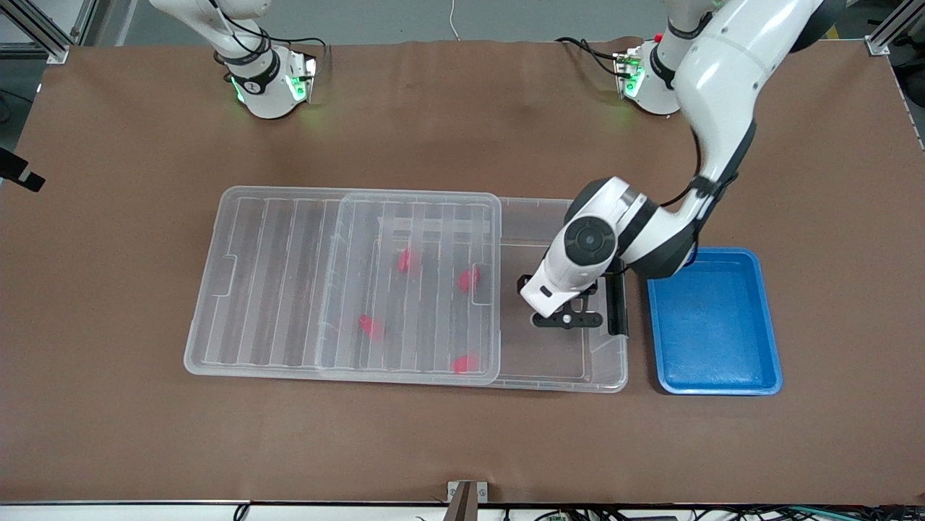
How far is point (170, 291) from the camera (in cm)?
113.3
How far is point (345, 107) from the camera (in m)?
1.32
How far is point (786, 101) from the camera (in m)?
1.30
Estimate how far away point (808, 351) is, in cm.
105.5
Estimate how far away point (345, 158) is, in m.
1.26
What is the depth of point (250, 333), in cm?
89.4
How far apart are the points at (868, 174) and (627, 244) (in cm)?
96.6
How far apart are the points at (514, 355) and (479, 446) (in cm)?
20.5
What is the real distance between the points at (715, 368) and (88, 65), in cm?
184.6
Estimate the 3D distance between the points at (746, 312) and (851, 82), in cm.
78.2
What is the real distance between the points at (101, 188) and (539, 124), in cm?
115.7
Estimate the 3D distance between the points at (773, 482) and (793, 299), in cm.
40.7
